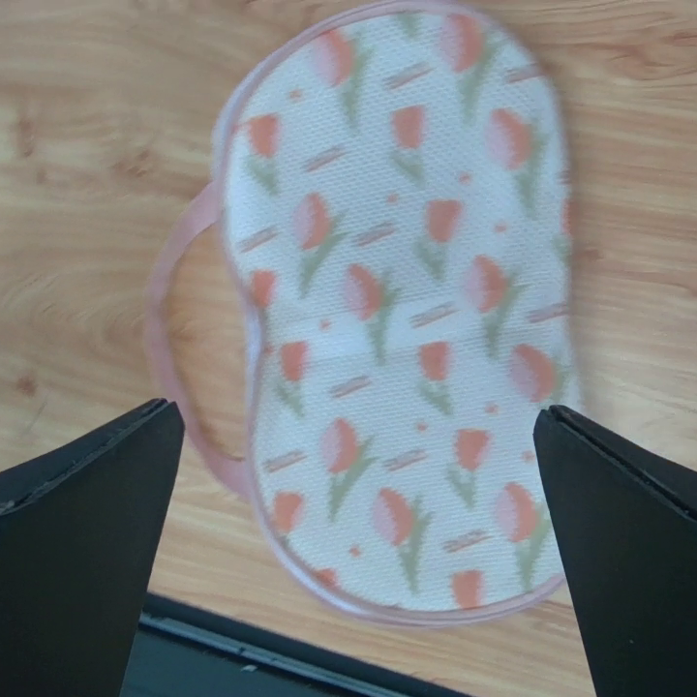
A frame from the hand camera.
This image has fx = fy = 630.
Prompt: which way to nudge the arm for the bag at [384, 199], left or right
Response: Right, as far as I can tell.

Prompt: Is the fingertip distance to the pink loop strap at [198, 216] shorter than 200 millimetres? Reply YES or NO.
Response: NO

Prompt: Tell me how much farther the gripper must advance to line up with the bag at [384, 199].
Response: About 181 millimetres.

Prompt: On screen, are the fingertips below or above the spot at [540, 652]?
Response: In the photo, the fingertips are above the spot at [540, 652].

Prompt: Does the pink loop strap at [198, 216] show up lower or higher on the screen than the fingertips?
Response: The pink loop strap at [198, 216] is higher in the image.

